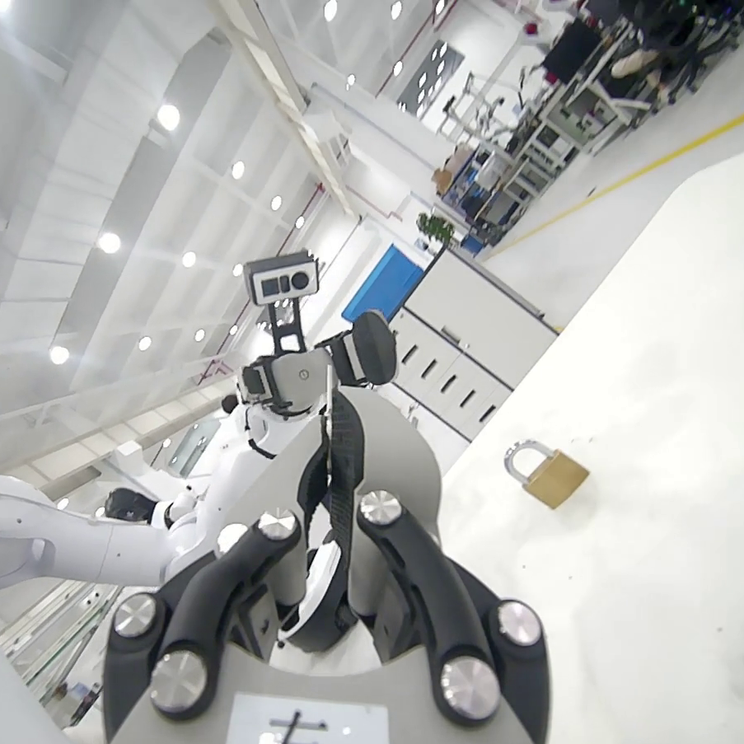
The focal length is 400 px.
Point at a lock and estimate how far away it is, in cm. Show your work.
Location: (552, 478)
Endpoints: (527, 492), (557, 449)
Size in pixels = √((557 − 527)² + (492 − 449)²) = 52 px
True size ≈ 4.4 cm
Depth = focal length × true size / size in pixels = 400 × 4.4 / 52 = 33.8 cm
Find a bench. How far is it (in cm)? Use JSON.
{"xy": [725, 329], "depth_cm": 27.7}
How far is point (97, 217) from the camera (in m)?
3.485
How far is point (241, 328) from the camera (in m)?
6.941
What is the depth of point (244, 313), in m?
6.909
